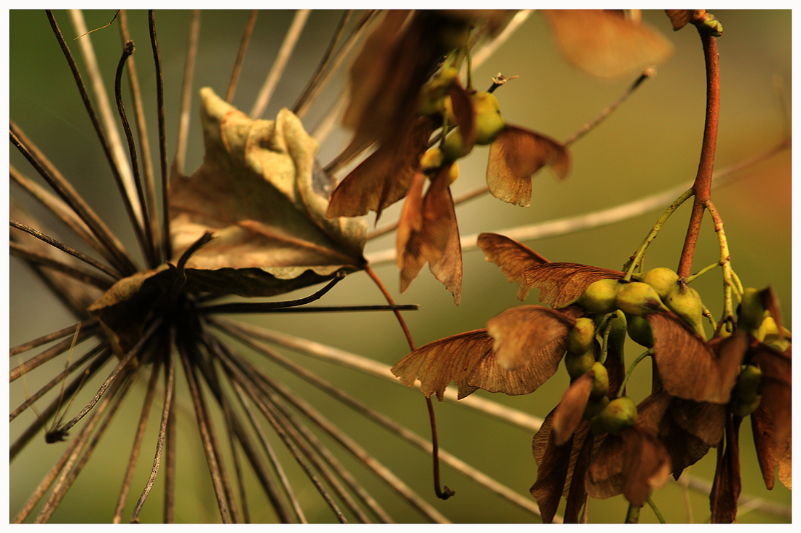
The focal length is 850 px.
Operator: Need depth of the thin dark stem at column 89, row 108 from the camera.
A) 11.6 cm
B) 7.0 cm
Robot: A)
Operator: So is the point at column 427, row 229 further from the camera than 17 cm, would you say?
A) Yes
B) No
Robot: B)
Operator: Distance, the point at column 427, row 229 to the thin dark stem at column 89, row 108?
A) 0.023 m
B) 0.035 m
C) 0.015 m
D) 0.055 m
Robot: D)
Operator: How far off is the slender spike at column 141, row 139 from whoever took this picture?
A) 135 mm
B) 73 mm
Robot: A)
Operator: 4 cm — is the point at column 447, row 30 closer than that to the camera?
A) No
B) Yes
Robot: A)
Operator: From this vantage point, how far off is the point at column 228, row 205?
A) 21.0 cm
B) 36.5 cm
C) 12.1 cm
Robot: C)
